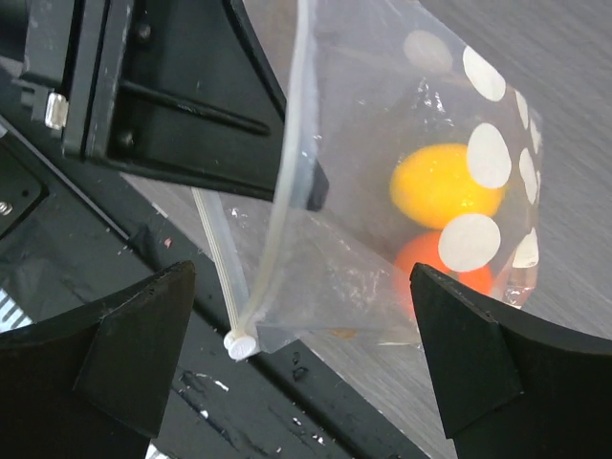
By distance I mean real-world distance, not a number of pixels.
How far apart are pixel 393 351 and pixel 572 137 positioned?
248mm

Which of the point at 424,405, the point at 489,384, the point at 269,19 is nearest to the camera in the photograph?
the point at 489,384

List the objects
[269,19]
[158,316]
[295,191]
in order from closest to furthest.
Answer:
[158,316] < [295,191] < [269,19]

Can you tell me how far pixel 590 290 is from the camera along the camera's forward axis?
1.047 ft

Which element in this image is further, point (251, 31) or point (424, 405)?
point (424, 405)

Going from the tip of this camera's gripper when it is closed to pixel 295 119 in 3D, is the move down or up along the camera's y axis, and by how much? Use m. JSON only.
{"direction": "up", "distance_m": 0.057}

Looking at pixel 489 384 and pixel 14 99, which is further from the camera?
pixel 14 99

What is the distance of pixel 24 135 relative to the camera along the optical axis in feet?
1.13

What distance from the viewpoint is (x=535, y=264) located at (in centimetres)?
31.8

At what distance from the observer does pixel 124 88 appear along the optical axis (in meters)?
0.11

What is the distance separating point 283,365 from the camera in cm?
33.3

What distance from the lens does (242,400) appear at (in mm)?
316

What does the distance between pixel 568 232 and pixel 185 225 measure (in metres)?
0.34

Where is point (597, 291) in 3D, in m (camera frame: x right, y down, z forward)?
(0.250, 0.054, 0.319)

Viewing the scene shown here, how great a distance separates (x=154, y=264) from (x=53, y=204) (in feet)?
0.35

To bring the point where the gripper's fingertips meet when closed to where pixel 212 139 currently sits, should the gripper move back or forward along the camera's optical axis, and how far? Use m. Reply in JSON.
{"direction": "back", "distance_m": 0.025}

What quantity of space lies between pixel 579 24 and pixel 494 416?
40.0 centimetres

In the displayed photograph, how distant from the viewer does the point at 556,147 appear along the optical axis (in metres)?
0.33

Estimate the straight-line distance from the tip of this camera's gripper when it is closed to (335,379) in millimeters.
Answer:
213

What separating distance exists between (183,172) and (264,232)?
0.679 feet

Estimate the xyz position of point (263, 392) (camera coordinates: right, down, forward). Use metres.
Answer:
(-0.037, 0.139, 0.317)

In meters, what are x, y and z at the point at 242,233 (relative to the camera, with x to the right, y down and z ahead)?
(-0.057, 0.004, 0.328)

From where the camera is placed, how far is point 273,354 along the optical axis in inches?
13.12

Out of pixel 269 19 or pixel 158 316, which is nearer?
pixel 158 316

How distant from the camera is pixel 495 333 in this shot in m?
0.08

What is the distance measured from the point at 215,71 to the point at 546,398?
4.72 inches

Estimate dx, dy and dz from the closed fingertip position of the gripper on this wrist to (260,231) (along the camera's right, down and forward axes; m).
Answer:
(-0.038, -0.015, 0.179)
